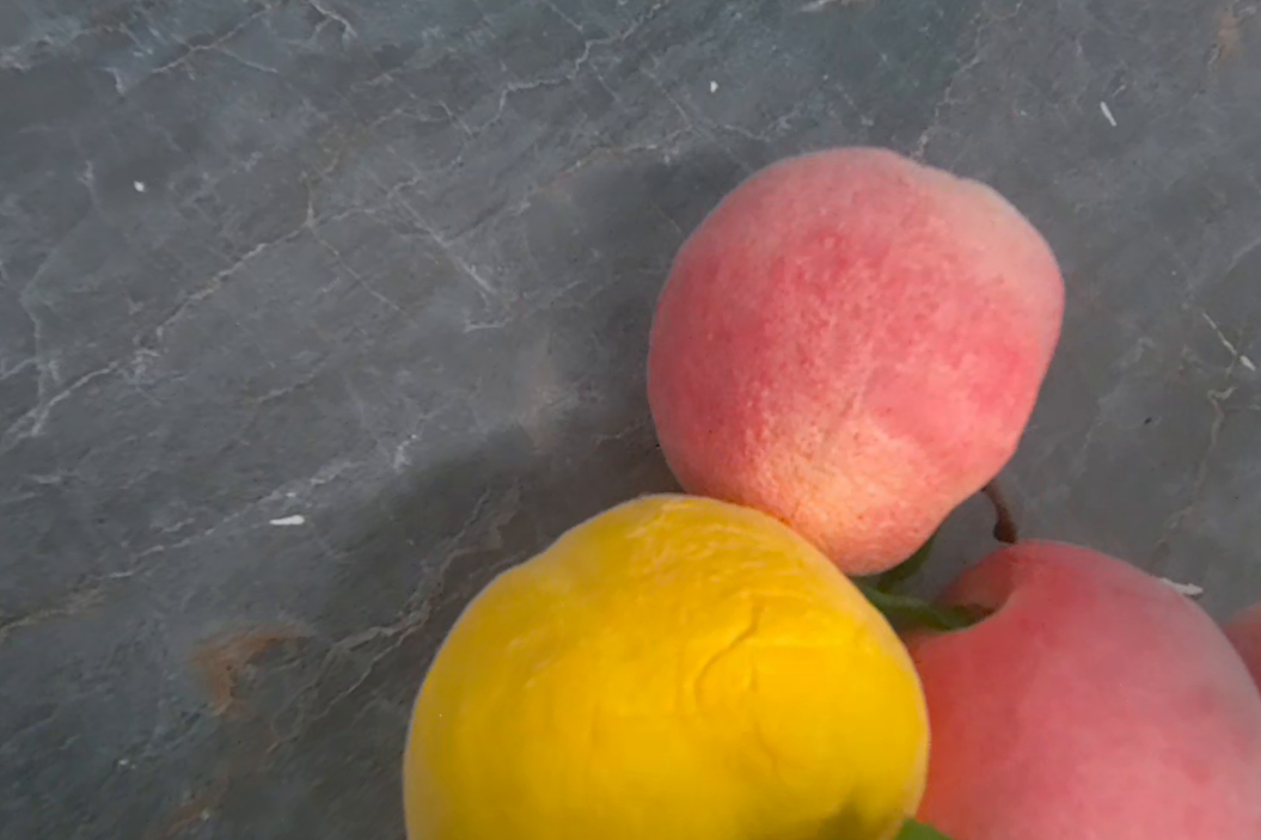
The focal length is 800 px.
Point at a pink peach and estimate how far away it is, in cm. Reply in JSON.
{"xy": [858, 316], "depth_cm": 12.6}
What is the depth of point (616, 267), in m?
0.20
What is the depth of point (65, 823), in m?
0.13
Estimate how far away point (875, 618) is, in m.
0.12
